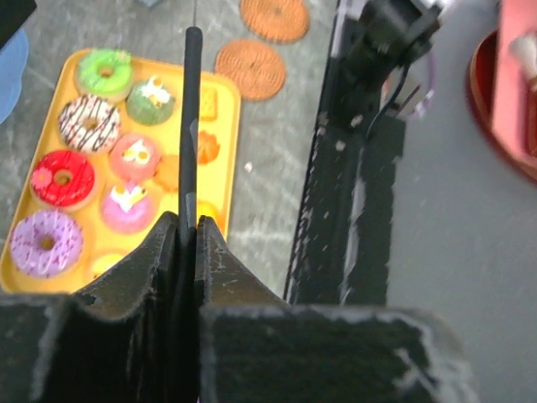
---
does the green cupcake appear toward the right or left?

left

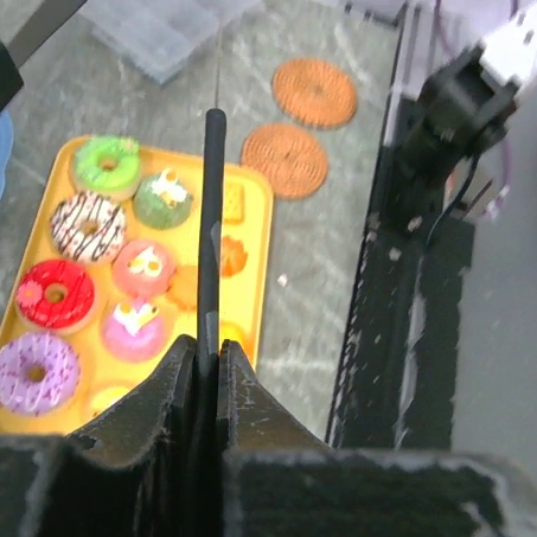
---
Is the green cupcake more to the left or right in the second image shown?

left

